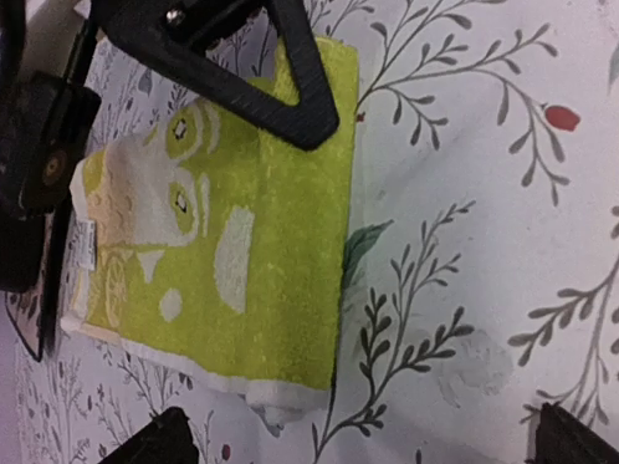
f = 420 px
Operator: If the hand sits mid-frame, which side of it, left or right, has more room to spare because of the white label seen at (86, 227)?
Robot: right
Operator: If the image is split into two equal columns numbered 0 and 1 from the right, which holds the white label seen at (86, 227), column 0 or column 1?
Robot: column 1
